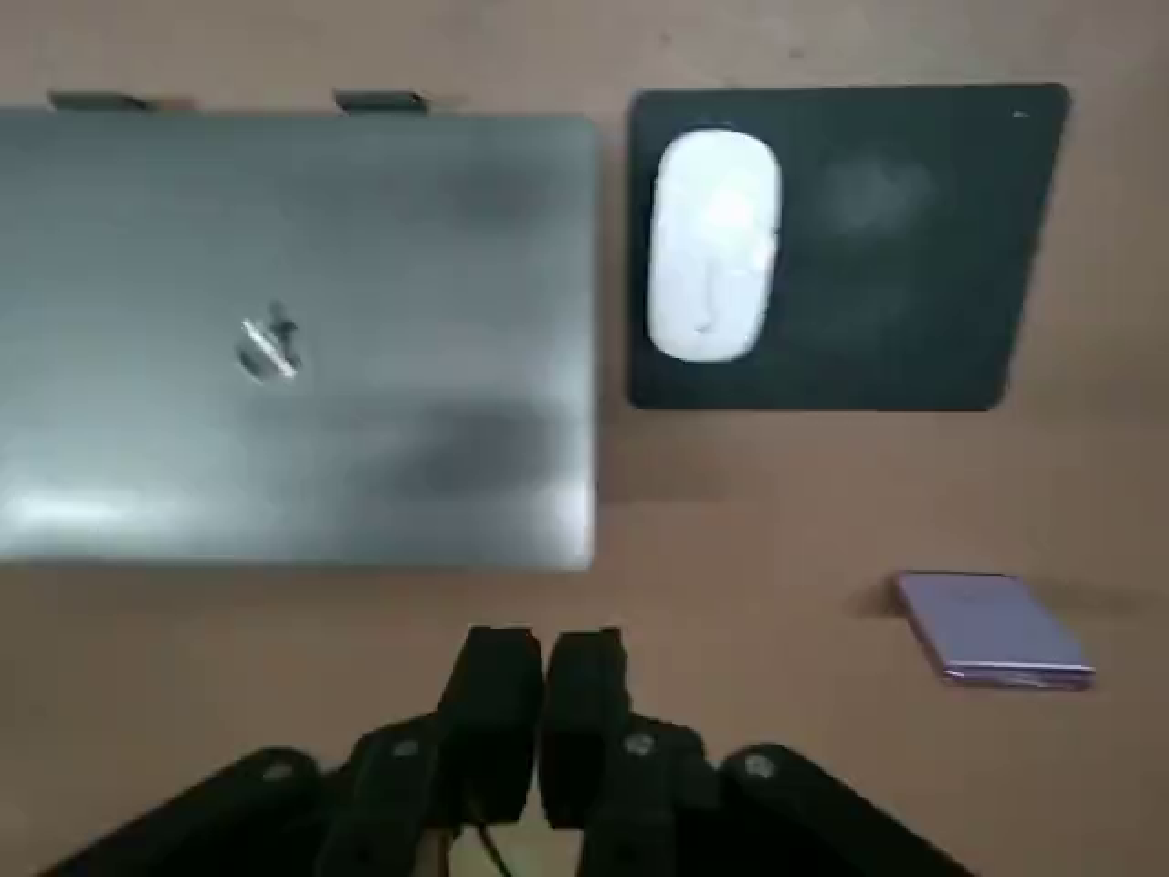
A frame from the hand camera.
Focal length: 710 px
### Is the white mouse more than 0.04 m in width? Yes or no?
yes

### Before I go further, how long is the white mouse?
0.11 m

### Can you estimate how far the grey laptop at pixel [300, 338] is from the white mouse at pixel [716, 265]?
0.20 m

